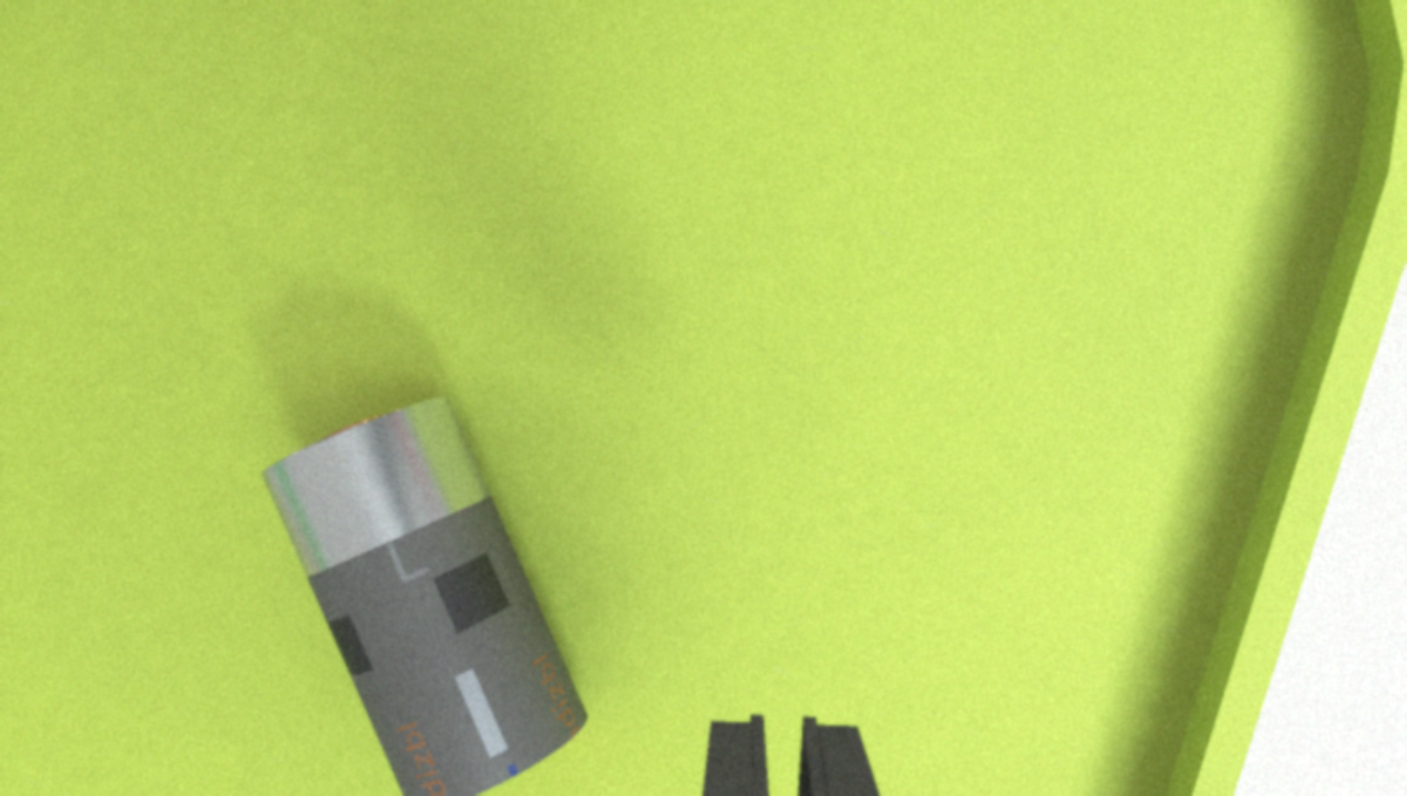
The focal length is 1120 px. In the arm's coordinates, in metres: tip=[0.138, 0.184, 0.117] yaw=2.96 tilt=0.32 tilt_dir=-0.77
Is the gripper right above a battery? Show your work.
Battery: pixel (427, 601)
Spot straight below the gripper: (858, 596)
Error right in the picture ≈ -0.063 m
Error up in the picture ≈ 0.002 m
Picture right, in the arm's axes = (cos(yaw), sin(yaw)) = (cos(2.96), sin(2.96)) = (-0.984, 0.181)
Picture up, in the arm's axes = (-sin(yaw), cos(yaw)) = (-0.181, -0.984)
Move = error right × picture right + error up × picture up = -0.063 × (-0.984, 0.181) + 0.002 × (-0.181, -0.984) = (0.062, -0.013) m
New position = tip + move = (0.138, 0.184) + (0.062, -0.013) = (0.200, 0.171) m
Distance to move = √(0.062² + (-0.013)²) = 0.063 m
Lined up (within 0.02 m)? 0.063 ≥ 0.02, so no
